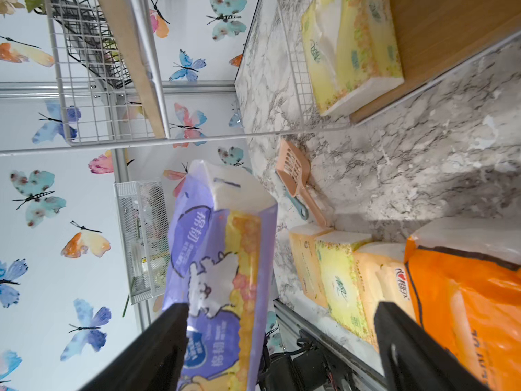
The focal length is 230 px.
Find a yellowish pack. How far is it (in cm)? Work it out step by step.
Position in the image: (348, 33)
Endpoints: (305, 54), (395, 37)
Size in pixels = √((395 - 305)² + (54 - 37)²) = 92 px
Physical size ≈ 9.6 cm
Depth = focal length × physical size / size in pixels = 230 × 9.6 / 92 = 24.0 cm
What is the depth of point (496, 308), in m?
0.138
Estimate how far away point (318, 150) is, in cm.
41.0
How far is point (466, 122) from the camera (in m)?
0.201
